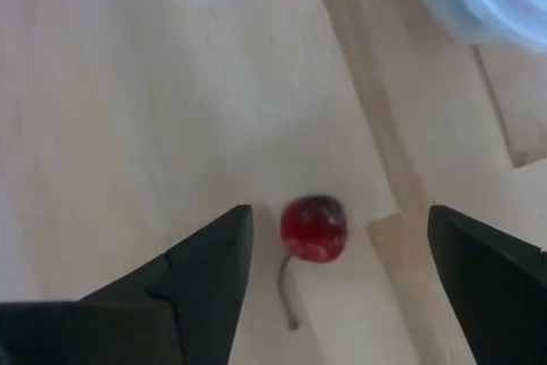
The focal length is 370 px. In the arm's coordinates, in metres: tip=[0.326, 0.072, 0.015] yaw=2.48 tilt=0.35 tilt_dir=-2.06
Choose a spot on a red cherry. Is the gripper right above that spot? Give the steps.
Red cherry: at (314, 228)
Going straight down, the gripper lands at: (350, 209)
Gap right in the image ≈ -0.011 m
Gap up in the image ≈ -0.005 m
Image right, in the arm's axes = (cos(yaw), sin(yaw)) = (cos(2.48), sin(2.48)) = (-0.789, 0.614)
Image up, in the arm's axes = (-sin(yaw), cos(yaw)) = (-0.614, -0.789)
Move = gap right · image right + gap up · image up = -0.011 · (-0.789, 0.614) + (-0.005) · (-0.614, -0.789) = (0.012, -0.003) m
New position = tip + move = (0.326, 0.072) + (0.012, -0.003) = (0.338, 0.069) m
Length of the move = √(0.012² + (-0.003)²) = 0.012 m
Lined up (within 0.02 m)? 0.012 < 0.02, so yes
